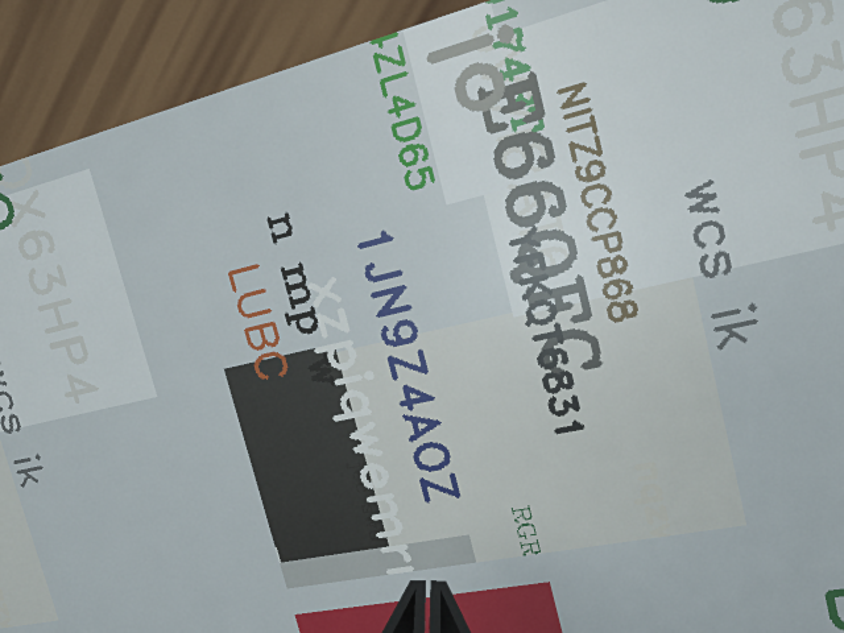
Operator: Robot, how far forward along the approach axis is the sheet of paper at [443, 336] from your fingertips?
Robot: approx. 2.1 inches
Operator: Is the tool tip left of pixel [143, 240]? Write 1 for yes and 0 for no.
Robot: 0
Operator: What translation of the gripper, in its own frame, lands the fingertips on pixel [740, 96]?
Robot: right by 2.3 inches, up by 3.1 inches, forward by 1.9 inches
Operator: Am I, at my fingertips, closer than 2 inches to pixel [797, 317]? Write 1 for yes and 0 for no.
Robot: 0
Operator: Lateral shift needed to align the end effector with the sheet of paper at [443, 336]?
Robot: right by 0.1 inches
Operator: Is the gripper going to be short of pixel [143, 240] even after moving 4.5 inches in the direction it points? Write 1 for yes and 0 for no.
Robot: 0
